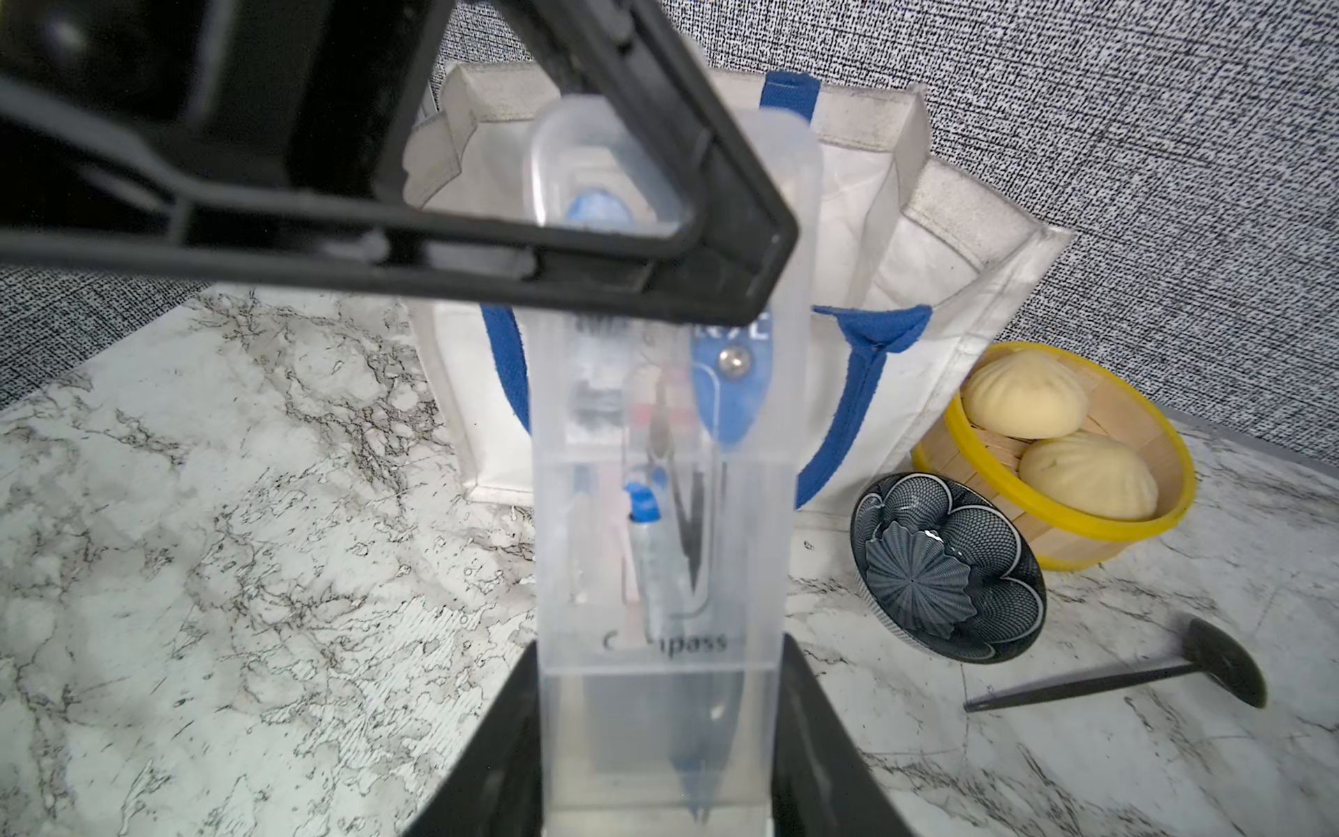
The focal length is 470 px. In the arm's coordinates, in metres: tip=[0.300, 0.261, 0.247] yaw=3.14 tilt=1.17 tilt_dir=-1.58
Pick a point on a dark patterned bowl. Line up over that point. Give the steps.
Dark patterned bowl: pixel (949, 566)
Going straight down, the gripper lands at: (655, 673)
Error right in the image ~ 0.215 m
Error up in the image ~ 0.115 m
Image right, in the arm's axes = (cos(yaw), sin(yaw)) = (cos(3.14), sin(3.14)) = (-1.000, 0.002)
Image up, in the arm's axes = (-sin(yaw), cos(yaw)) = (-0.002, -1.000)
Move = error right * image right + error up * image up = 0.215 * (-1.000, 0.002) + 0.115 * (-0.002, -1.000) = (-0.215, -0.115) m
New position = tip + move = (0.300, 0.261) + (-0.215, -0.115) = (0.085, 0.146) m
Distance to move = sqrt((-0.215)**2 + (-0.115)**2) = 0.244 m
Lined up before moving (within 0.02 m)? 0.244 >= 0.02, so no
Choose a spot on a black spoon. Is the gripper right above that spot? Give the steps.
Black spoon: pixel (1115, 678)
Going straight down, the gripper lands at: (655, 673)
Error right in the image ~ 0.310 m
Error up in the image ~ 0.053 m
Image right, in the arm's axes = (cos(yaw), sin(yaw)) = (cos(3.14), sin(3.14)) = (-1.000, 0.002)
Image up, in the arm's axes = (-sin(yaw), cos(yaw)) = (-0.002, -1.000)
Move = error right * image right + error up * image up = 0.310 * (-1.000, 0.002) + 0.053 * (-0.002, -1.000) = (-0.310, -0.052) m
New position = tip + move = (0.300, 0.261) + (-0.310, -0.052) = (-0.010, 0.209) m
Distance to move = sqrt((-0.310)**2 + (-0.052)**2) = 0.314 m
Lined up (within 0.02 m)? 0.314 >= 0.02, so no
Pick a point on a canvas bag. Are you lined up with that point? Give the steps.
Canvas bag: pixel (906, 239)
Going straight down, the gripper lands at: (655, 673)
Error right in the image ~ 0.141 m
Error up in the image ~ 0.216 m
Image right, in the arm's axes = (cos(yaw), sin(yaw)) = (cos(3.14), sin(3.14)) = (-1.000, 0.002)
Image up, in the arm's axes = (-sin(yaw), cos(yaw)) = (-0.002, -1.000)
Move = error right * image right + error up * image up = 0.141 * (-1.000, 0.002) + 0.216 * (-0.002, -1.000) = (-0.141, -0.216) m
New position = tip + move = (0.300, 0.261) + (-0.141, -0.216) = (0.159, 0.045) m
Distance to move = sqrt((-0.141)**2 + (-0.216)**2) = 0.258 m
Lined up (within 0.02 m)? 0.258 >= 0.02, so no
